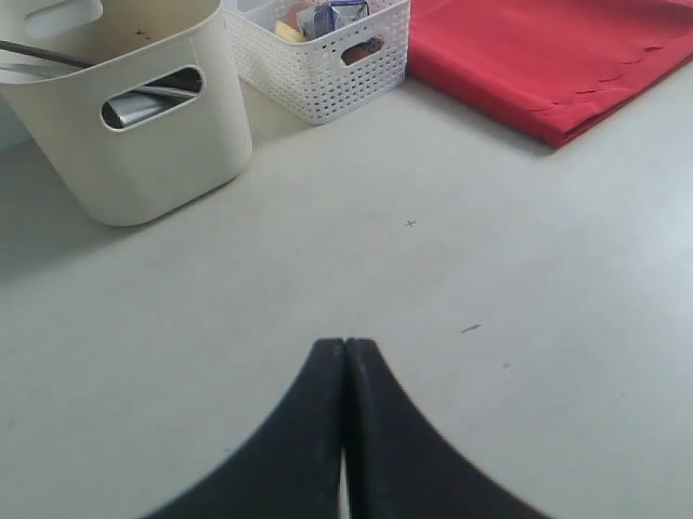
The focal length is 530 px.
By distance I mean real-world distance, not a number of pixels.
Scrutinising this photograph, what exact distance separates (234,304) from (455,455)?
12.76 inches

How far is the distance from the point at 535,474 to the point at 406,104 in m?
0.37

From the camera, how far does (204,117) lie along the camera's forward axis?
1.430 ft

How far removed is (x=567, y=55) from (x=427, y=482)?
58.0 centimetres

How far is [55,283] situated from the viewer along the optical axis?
42.4cm

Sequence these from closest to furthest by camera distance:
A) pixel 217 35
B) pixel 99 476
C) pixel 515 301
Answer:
pixel 99 476 < pixel 515 301 < pixel 217 35

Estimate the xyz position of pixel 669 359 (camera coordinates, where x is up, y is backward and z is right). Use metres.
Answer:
(-0.072, -0.312, 0.188)

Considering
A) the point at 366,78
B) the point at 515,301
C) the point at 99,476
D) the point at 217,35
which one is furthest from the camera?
the point at 366,78

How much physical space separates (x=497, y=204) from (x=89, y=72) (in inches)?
12.15

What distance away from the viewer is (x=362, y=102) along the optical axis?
21.70 inches

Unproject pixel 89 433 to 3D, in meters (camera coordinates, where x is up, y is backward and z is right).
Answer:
(-0.120, -0.327, -0.155)

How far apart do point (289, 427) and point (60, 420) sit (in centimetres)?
32.0

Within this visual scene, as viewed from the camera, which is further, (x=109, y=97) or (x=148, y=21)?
(x=148, y=21)

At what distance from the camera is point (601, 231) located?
387 mm

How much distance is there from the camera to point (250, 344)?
357 millimetres

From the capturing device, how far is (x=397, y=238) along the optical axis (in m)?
0.41

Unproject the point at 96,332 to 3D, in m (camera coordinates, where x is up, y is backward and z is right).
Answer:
(-0.069, -0.382, -0.176)

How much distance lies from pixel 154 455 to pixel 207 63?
28.0 centimetres

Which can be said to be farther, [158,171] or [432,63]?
[432,63]

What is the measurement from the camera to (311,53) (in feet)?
1.58

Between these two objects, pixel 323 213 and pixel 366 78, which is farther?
pixel 366 78

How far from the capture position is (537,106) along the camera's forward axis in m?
0.48

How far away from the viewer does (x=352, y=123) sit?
1.747 ft
